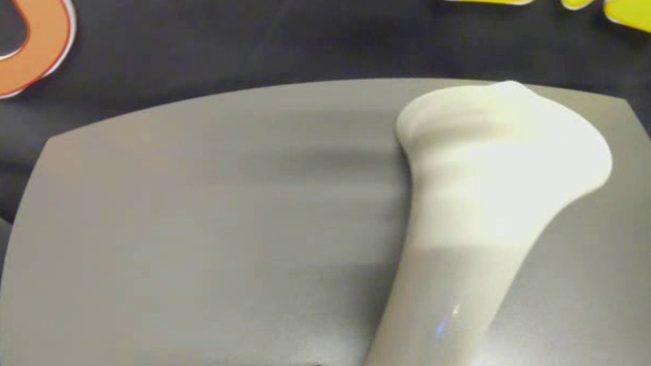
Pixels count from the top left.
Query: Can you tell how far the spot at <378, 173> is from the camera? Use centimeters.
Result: Close to 15.6 cm.
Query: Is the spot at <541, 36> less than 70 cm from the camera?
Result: Yep.
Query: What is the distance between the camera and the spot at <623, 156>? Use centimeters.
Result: The depth is 15.5 cm.
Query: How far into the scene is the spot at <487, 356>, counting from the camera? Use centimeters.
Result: Around 10.5 cm.
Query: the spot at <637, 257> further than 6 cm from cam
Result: Yep.
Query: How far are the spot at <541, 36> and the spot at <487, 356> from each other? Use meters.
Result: 0.387 m or so.
